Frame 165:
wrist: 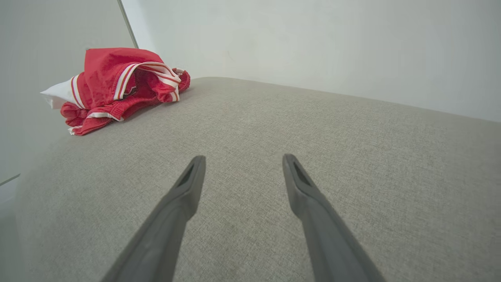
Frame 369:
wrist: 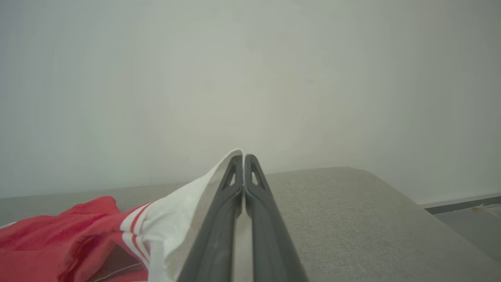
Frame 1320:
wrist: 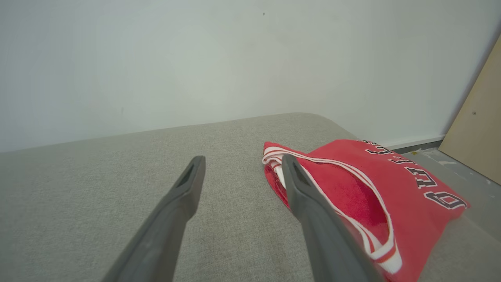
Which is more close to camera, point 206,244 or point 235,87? point 206,244
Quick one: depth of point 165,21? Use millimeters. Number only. 425
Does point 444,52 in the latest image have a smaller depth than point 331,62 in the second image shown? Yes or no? no
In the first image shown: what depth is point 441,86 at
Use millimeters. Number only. 380
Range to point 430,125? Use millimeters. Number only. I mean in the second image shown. 631
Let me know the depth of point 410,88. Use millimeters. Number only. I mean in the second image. 585
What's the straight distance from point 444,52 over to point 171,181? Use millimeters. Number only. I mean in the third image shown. 997
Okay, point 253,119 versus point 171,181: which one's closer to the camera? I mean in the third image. point 171,181
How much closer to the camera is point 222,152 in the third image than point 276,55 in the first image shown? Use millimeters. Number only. 285
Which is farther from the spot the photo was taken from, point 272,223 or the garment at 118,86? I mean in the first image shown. garment at 118,86
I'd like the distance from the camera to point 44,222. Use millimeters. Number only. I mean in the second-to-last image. 281
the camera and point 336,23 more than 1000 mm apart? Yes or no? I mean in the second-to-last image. no
